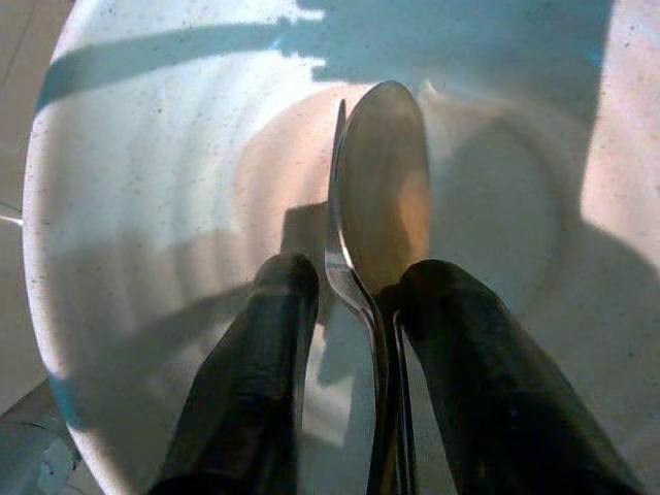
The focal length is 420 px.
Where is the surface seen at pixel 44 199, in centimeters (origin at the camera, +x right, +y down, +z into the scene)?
(-6.9, -1.1, 10.2)

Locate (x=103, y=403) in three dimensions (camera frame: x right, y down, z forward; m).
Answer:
(-0.053, 0.037, 0.098)

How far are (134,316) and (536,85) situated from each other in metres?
0.13

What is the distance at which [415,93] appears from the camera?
0.13 metres

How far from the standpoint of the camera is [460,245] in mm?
123

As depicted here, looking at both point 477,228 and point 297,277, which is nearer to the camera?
point 297,277

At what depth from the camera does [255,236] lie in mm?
130

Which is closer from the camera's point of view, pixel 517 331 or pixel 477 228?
pixel 517 331

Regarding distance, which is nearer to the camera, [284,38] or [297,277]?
[297,277]

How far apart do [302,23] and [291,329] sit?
0.307 ft

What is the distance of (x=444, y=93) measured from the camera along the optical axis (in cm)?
12.7

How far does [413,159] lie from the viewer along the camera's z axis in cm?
12.2

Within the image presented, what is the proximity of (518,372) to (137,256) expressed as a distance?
98mm

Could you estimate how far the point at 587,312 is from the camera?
0.385 feet

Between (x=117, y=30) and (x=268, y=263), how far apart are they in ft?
0.23

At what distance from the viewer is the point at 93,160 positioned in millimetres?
109

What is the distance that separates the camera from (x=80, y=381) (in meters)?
0.10

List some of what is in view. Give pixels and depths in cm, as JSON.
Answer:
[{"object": "spoon", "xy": [385, 175], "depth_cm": 11.6}, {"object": "fork", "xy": [338, 258], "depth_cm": 10.2}]
